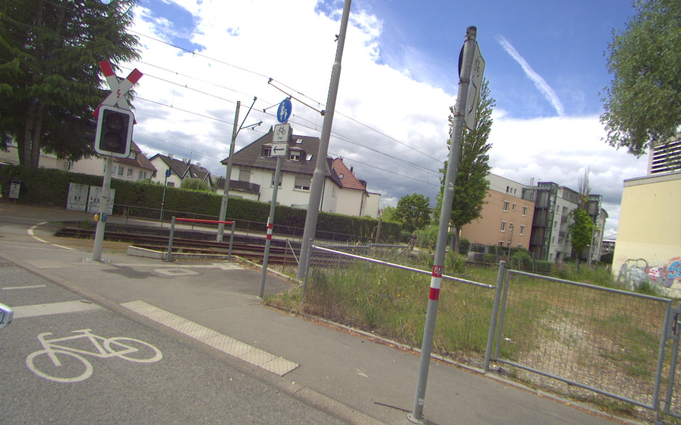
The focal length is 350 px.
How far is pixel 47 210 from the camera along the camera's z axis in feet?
56.4

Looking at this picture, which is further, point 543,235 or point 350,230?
point 543,235

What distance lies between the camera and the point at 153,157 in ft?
214

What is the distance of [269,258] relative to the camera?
50.1ft

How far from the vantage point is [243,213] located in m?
23.4

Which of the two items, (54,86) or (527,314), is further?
(54,86)

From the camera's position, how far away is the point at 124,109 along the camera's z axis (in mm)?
7596

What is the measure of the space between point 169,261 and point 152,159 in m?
65.9

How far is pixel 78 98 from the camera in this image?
15.7 metres

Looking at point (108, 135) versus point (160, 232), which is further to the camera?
point (160, 232)

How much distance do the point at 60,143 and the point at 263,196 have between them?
18796 millimetres

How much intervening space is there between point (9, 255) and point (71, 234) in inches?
246

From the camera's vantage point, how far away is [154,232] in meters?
17.2

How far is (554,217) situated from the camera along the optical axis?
6168 cm

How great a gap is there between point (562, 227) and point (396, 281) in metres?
71.4

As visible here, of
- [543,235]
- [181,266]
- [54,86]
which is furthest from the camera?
[543,235]

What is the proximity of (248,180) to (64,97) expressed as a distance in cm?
2259

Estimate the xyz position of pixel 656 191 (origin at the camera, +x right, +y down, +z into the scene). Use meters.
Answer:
(19.38, -1.82, 21.55)

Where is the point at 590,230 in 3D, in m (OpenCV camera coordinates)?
(43.42, 1.42, 61.30)

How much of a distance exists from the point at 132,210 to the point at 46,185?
3931 mm

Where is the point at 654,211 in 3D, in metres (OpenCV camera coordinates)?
(19.23, -0.60, 21.54)

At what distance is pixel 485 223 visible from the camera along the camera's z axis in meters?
45.6

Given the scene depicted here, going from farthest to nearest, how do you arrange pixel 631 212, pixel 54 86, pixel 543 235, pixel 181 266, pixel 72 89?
pixel 543 235 > pixel 631 212 > pixel 72 89 > pixel 54 86 > pixel 181 266
